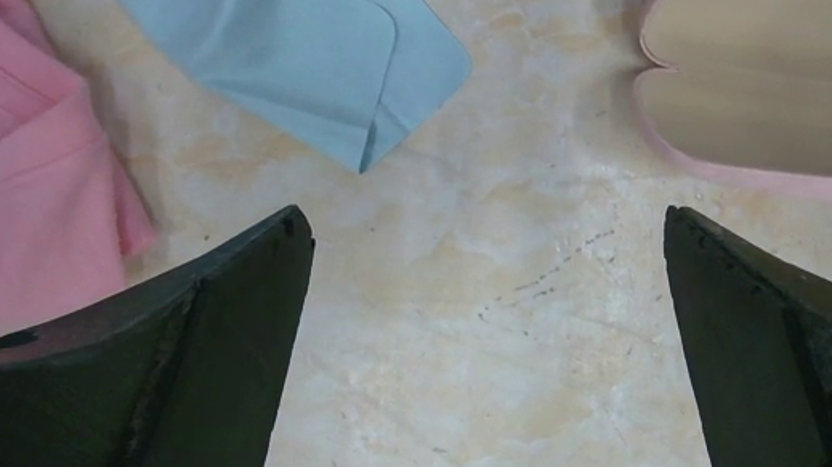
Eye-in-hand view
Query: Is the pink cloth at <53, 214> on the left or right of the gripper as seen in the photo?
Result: left
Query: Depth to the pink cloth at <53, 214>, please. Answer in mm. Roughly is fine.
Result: 204
